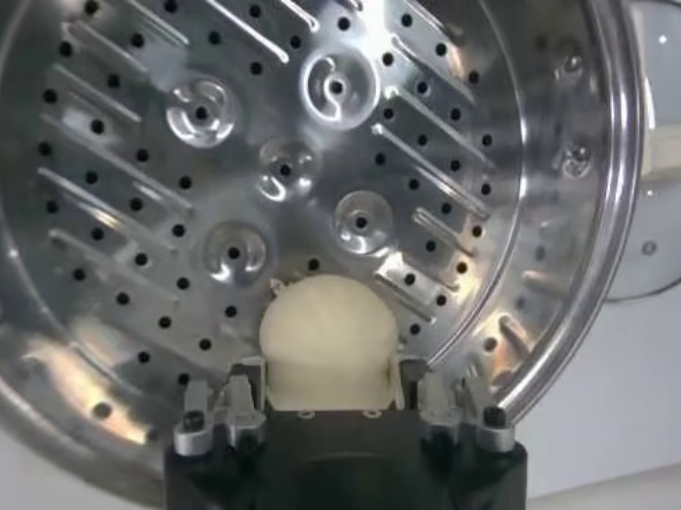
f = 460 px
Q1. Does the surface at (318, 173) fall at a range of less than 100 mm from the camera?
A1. nope

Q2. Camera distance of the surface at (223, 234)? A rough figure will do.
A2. 234 mm

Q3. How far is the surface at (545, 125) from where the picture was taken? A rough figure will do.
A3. 251 mm

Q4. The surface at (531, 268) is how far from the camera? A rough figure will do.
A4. 254 mm

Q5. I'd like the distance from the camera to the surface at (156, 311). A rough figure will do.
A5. 228 mm

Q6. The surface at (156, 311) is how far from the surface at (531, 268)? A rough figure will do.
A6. 201 mm

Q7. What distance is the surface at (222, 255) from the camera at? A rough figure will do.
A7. 235 mm

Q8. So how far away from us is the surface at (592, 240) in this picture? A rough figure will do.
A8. 228 mm

